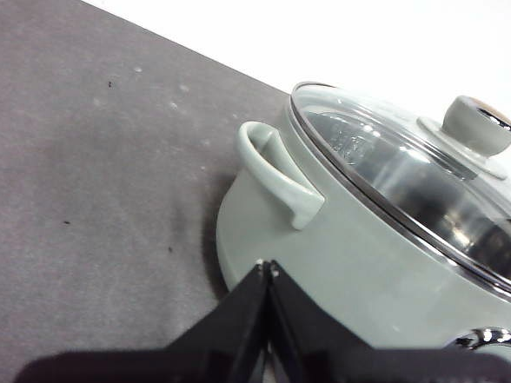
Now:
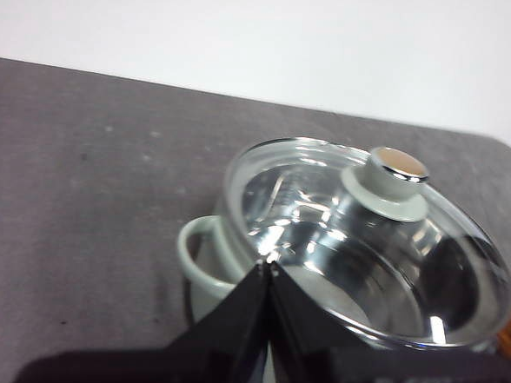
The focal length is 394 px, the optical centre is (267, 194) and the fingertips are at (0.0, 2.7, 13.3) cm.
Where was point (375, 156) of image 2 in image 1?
[466, 98]
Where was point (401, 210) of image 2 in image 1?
[484, 161]
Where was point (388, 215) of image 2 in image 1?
[471, 163]
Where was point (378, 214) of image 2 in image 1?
[457, 162]
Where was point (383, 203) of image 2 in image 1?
[465, 151]
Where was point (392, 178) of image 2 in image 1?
[484, 120]
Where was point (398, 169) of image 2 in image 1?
[492, 112]
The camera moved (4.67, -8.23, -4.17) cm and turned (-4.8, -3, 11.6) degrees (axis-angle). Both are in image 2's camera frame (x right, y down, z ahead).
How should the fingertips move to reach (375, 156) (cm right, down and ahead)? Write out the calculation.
Match in image 1: (466, 98)
Lens distortion: small
With the camera's turn undone = (466, 98) rotated by (4.8, 3, -11.6) degrees = (470, 16)
Parallax in y = 16 - 156 = -140 px
Pixels from centre = 16 - 194 = -178 px
Depth = (focal length · move down - pixels from centre · move ahead) / parallax = (394 · (-8.23) - (-178) · (-4.17)) / (-140) = (-3242.62 - 742.26) / (-140) = -3984.88 / (-140) = 28.5 cm
Right of the camera = (x - centre x) · depth / focal length = (375 - 267) · 28.5 / 394 = 7.8 cm
Down from the camera = (y - centre y) · depth / focal length = (156 - 194) · 28.5 / 394 = -2.7 cm
From the fingertips = (right, down, depth) - fingertips = (7.8, -2.7, 28.5) - (0.0, 2.7, 13.3) = (7.8, -5.4, 15.2) cm
Is that point where the fingertips would close? no
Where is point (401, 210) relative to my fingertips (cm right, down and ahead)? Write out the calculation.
Match in image 1: (484, 161)
Lens distortion: small
With the camera's turn undone = (484, 161) rotated by (4.8, 3, -11.6) degrees = (500, 79)
Parallax in y = 79 - 210 = -131 px
Pixels from centre = 79 - 194 = -115 px
Depth = (focal length · move down - pixels from centre · move ahead) / parallax = (394 · (-8.23) - (-115) · (-4.17)) / (-131) = (-3242.62 - 479.55) / (-131) = -3722.17 / (-131) = 28.4 cm
Right of the camera = (x - centre x) · depth / focal length = (401 - 267) · 28.4 / 394 = 9.7 cm
Down from the camera = (y - centre y) · depth / focal length = (210 - 194) · 28.4 / 394 = 1.2 cm
From the fingertips = (right, down, depth) - fingertips = (9.7, 1.2, 28.4) - (0.0, 2.7, 13.3) = (9.7, -1.5, 15.1) cm
Is that point where the fingertips would close? no
